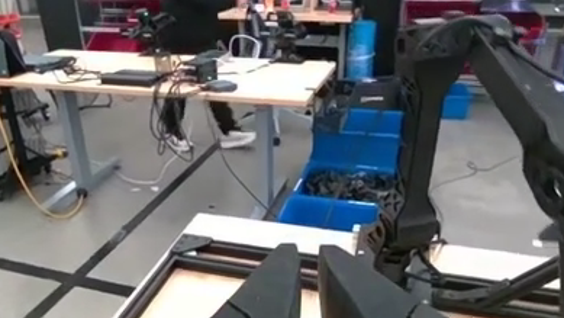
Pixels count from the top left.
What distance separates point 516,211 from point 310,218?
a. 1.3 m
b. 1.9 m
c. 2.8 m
a
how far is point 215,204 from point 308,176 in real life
0.6 m.
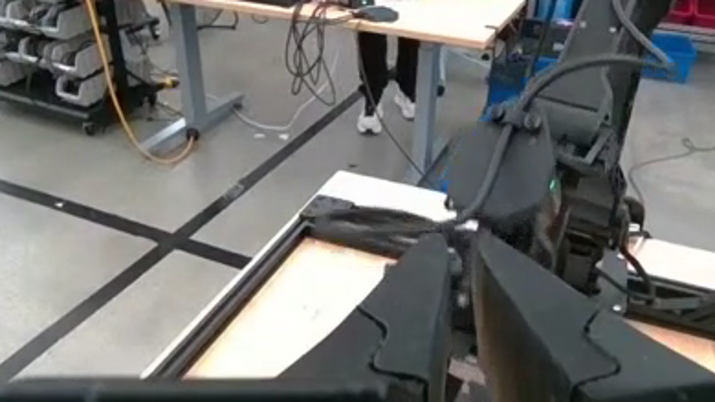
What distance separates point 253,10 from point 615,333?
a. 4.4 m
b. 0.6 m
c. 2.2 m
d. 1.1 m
c
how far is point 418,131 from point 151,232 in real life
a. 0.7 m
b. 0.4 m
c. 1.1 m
c
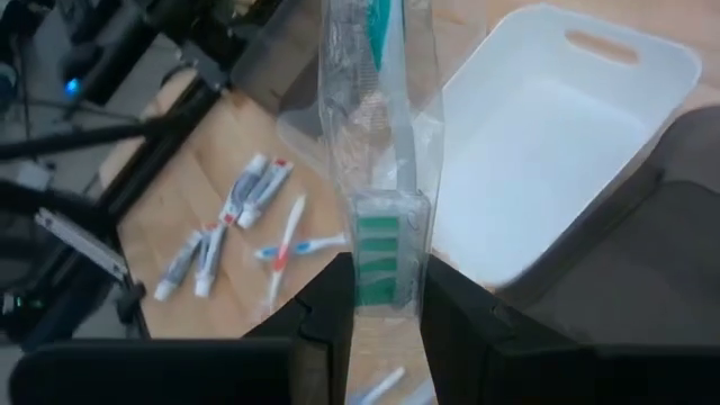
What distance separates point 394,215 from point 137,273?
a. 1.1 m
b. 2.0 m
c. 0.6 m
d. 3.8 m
c
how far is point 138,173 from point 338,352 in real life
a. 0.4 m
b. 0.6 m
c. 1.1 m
b
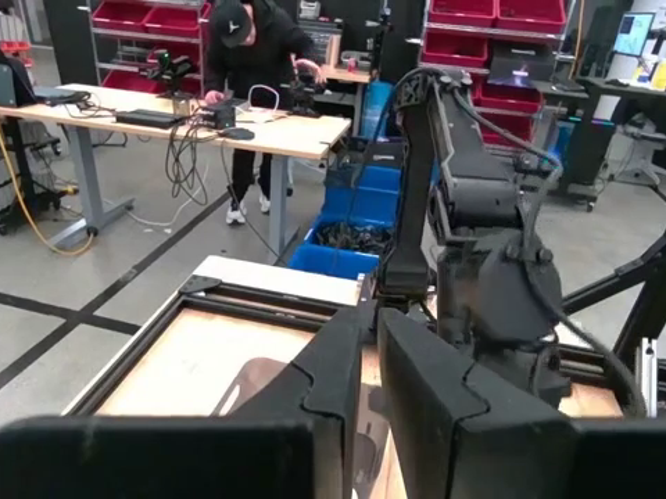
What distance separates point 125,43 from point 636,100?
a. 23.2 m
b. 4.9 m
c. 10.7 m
b
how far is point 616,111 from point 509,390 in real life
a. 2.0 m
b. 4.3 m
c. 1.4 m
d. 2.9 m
b
